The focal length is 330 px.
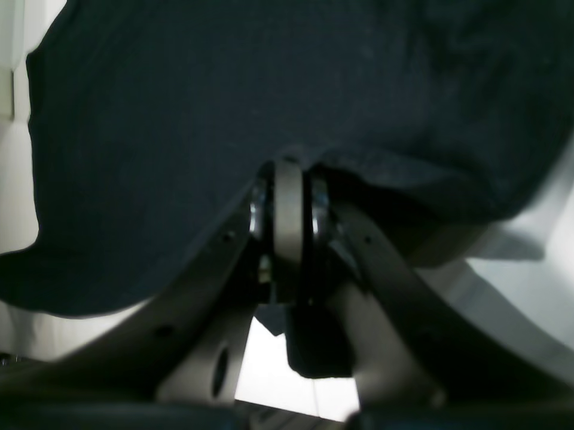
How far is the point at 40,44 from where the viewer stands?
556 millimetres

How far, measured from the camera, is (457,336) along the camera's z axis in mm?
56

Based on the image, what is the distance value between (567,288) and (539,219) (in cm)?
3.1

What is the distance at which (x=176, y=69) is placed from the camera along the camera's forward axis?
0.293 metres

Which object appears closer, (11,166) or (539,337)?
(539,337)

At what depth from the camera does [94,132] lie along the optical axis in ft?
1.334

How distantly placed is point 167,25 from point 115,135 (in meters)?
0.131

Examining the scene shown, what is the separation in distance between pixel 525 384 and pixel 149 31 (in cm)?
39.7

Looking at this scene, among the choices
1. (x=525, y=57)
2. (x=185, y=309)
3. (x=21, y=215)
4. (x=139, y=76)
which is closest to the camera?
(x=185, y=309)

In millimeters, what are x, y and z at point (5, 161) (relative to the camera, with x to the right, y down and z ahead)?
(-603, -115, 718)

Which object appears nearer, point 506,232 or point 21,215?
point 506,232

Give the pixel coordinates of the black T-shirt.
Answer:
[272,89]

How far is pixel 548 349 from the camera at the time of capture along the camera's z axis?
13.6cm

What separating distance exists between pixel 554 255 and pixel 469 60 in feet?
0.302

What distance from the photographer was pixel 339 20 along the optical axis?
19.2 centimetres

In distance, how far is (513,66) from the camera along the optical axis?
0.131m

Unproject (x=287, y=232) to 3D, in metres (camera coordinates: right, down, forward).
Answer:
(0.000, 0.005, 0.096)

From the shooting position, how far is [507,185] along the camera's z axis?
0.429 ft
